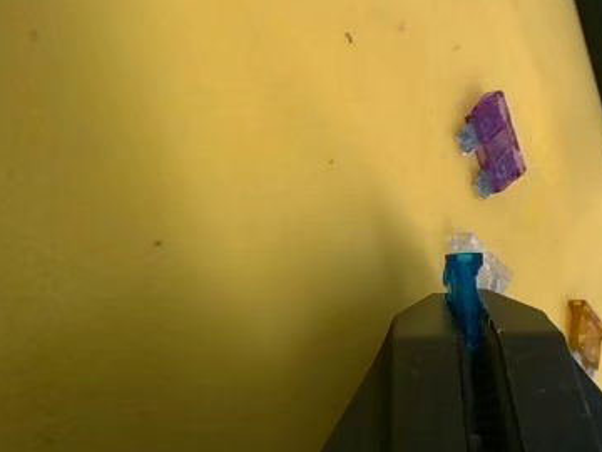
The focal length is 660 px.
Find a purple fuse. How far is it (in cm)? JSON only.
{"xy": [489, 133], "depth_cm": 13.6}
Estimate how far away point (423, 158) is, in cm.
11.9
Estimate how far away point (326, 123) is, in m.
0.097
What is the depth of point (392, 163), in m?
0.110
